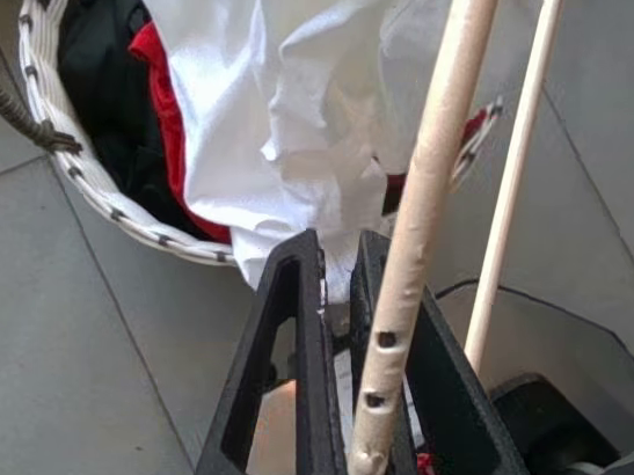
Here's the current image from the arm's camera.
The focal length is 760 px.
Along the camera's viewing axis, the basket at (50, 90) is 0.57 m out.
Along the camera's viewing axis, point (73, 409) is 0.85 m out.
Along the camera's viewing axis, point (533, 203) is 1.00 m out.
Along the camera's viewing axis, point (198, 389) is 0.89 m out.
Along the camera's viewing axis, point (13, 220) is 0.87 m out.
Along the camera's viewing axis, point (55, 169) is 0.89 m out.
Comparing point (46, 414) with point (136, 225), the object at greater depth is point (46, 414).
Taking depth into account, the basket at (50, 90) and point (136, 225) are 0.13 m apart.
